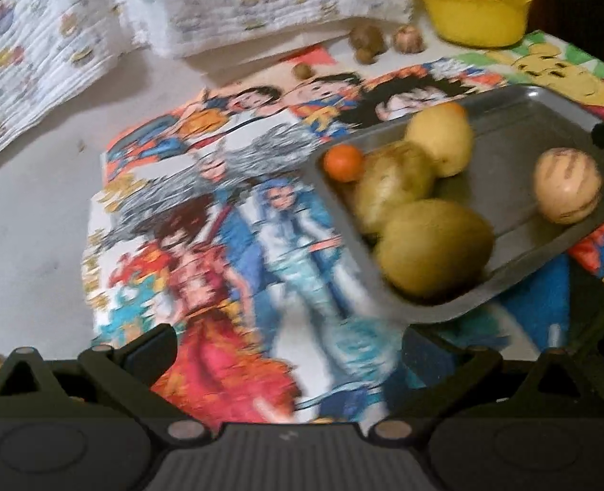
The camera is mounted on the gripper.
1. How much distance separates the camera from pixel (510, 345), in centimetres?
16.4
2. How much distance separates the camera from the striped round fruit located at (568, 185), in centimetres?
17.5
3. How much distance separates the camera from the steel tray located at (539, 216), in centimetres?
21.8
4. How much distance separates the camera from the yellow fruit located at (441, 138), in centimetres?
23.8
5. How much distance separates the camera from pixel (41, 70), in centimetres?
34.4
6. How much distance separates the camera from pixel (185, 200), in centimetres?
31.6
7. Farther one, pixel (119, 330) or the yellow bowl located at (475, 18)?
yellow bowl located at (475, 18)
